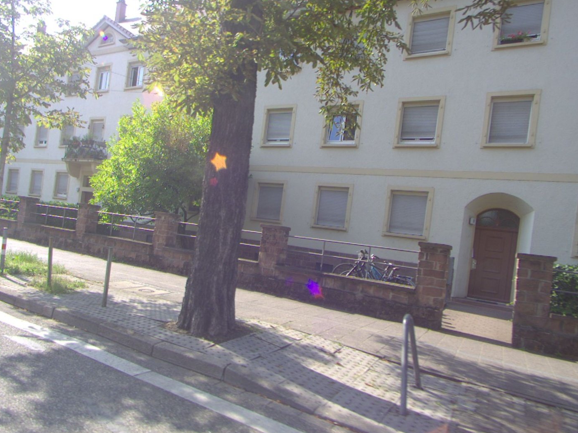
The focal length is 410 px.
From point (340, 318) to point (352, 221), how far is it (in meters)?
7.79

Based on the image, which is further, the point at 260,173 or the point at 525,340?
the point at 260,173

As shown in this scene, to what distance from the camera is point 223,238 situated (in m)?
5.08

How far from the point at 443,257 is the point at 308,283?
2840mm

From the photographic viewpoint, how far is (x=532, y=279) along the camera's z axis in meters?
7.48

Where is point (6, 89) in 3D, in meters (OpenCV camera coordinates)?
(-5.74, -2.49, 7.91)

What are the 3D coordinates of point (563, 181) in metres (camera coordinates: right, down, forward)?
(7.83, -0.94, 12.63)

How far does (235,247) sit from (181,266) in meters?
6.24

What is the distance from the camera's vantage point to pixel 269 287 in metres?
9.59

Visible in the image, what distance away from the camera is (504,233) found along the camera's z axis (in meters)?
13.8

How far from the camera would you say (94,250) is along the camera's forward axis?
12.6m

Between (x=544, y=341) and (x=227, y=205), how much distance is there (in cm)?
589

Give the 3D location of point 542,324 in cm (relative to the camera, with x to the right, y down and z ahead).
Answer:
(429, 178, 735)

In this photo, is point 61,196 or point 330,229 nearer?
point 330,229

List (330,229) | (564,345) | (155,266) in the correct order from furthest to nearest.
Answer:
1. (330,229)
2. (155,266)
3. (564,345)

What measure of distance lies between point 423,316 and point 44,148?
81.4ft

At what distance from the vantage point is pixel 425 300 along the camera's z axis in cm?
818

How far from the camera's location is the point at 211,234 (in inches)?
200

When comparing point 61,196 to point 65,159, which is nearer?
point 65,159

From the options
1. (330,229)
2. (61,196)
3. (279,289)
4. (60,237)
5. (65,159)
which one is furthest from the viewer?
(61,196)

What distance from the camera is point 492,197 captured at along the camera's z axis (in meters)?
13.5

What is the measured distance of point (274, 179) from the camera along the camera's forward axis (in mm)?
16869

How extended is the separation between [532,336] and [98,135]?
2215 cm
